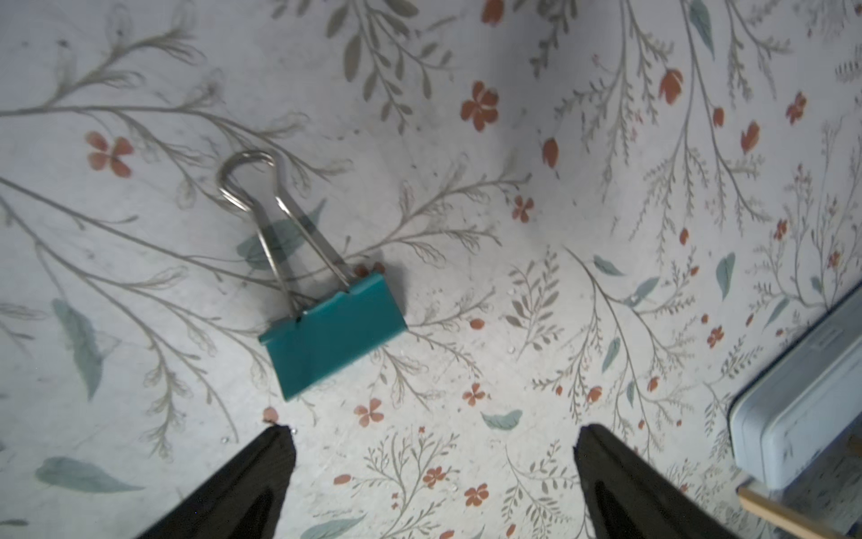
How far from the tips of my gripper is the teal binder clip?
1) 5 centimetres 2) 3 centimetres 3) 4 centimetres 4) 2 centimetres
1
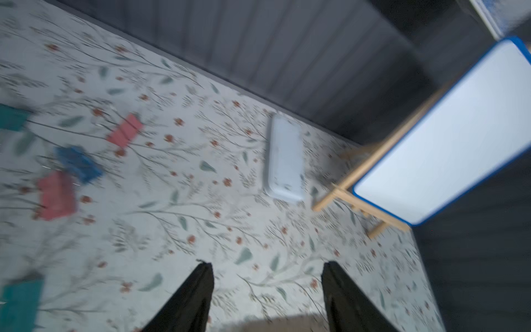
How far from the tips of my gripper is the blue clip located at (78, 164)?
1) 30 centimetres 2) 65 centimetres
1
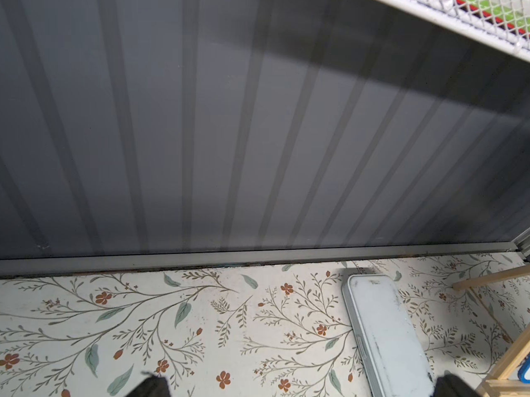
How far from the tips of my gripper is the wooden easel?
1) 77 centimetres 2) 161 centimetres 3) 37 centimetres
3
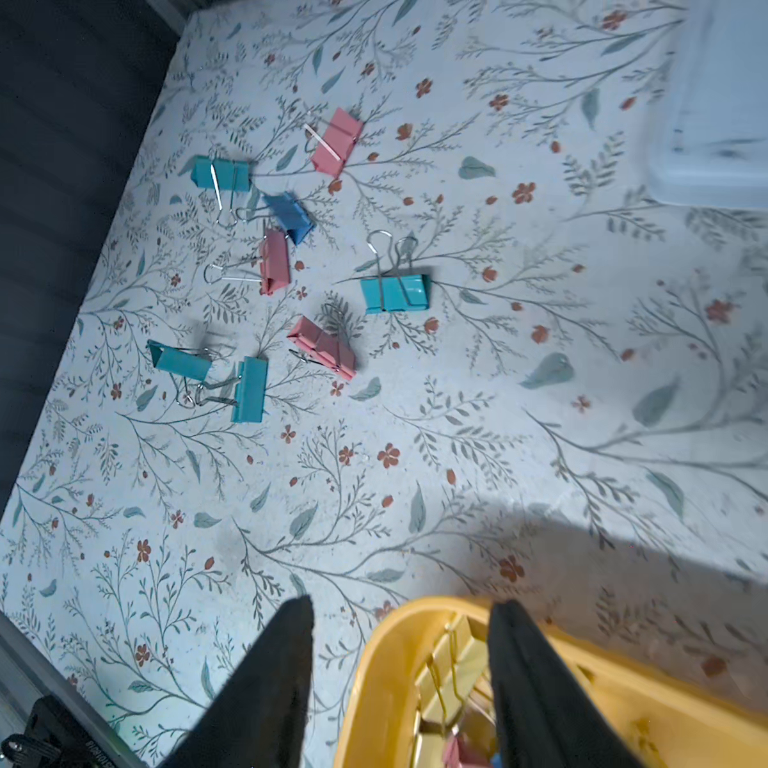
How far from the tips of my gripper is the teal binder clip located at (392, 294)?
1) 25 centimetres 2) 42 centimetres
1
